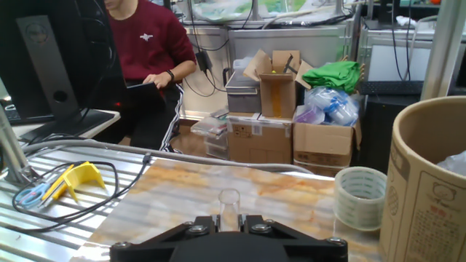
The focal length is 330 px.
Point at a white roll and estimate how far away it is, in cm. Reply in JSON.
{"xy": [360, 181], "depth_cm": 59.4}
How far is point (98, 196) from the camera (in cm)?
67.4
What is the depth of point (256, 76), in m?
1.774
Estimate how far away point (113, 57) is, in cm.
105.0
